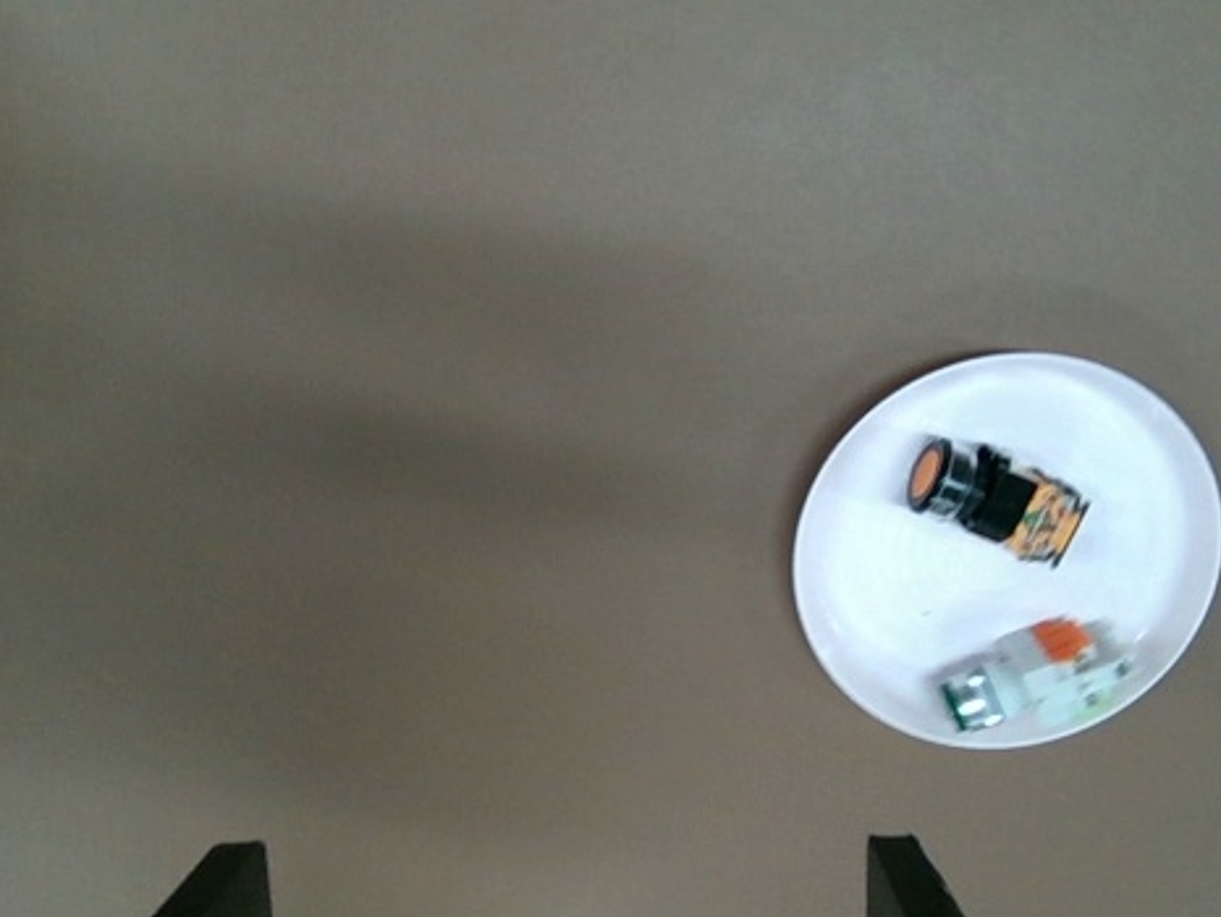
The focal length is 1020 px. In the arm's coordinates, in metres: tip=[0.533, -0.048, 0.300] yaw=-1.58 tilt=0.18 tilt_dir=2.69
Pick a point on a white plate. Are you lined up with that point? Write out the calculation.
White plate: pixel (905, 596)
Spot straight below the gripper: (655, 437)
Error right in the picture ≈ 0.115 m
Error up in the picture ≈ -0.074 m
Picture right, in the arm's axes = (cos(yaw), sin(yaw)) = (cos(-1.58), sin(-1.58)) = (-0.009, -1.000)
Picture up, in the arm's axes = (-sin(yaw), cos(yaw)) = (1.000, -0.009)
Move = error right · picture right + error up · picture up = 0.115 · (-0.009, -1.000) + (-0.074) · (1.000, -0.009) = (-0.075, -0.114) m
Goal = tip + move = (0.533, -0.048) + (-0.075, -0.114) = (0.458, -0.162) m
Distance to move = √((-0.075)² + (-0.114)²) = 0.136 m
Lined up (within 0.02 m)? 0.136 ≥ 0.02, so no
